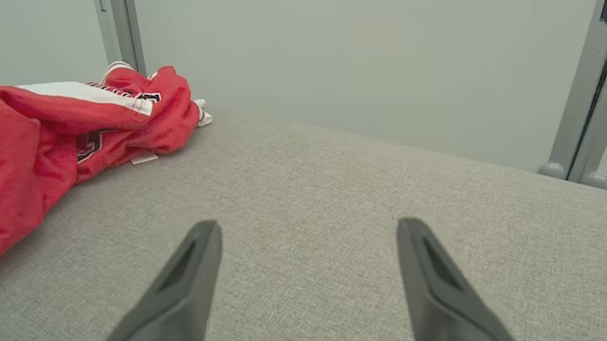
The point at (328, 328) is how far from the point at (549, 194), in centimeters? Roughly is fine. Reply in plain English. The vector from the point at (549, 194) to the point at (328, 328) has a length of 26 centimeters.
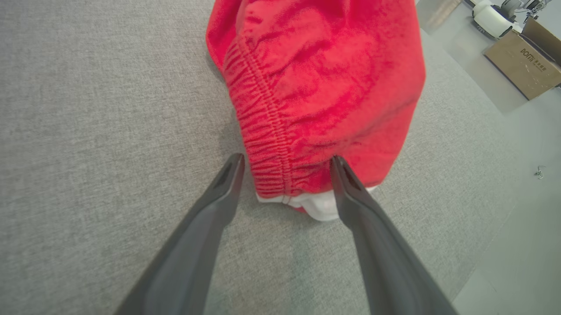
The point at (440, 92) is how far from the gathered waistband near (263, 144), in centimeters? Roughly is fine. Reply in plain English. The vector from the gathered waistband near (263, 144) to the point at (440, 92) has a length of 33 centimeters.
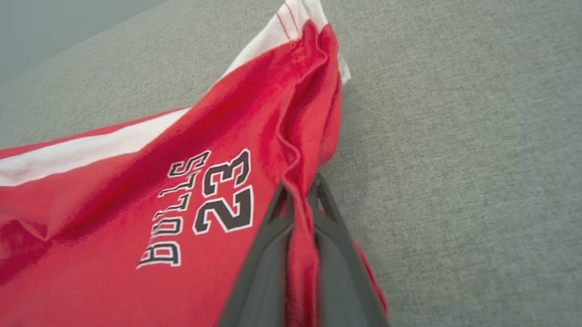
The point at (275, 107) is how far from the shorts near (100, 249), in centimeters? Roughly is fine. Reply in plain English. The vector from the shorts near (100, 249) to the point at (275, 107) has a length of 11 centimeters.
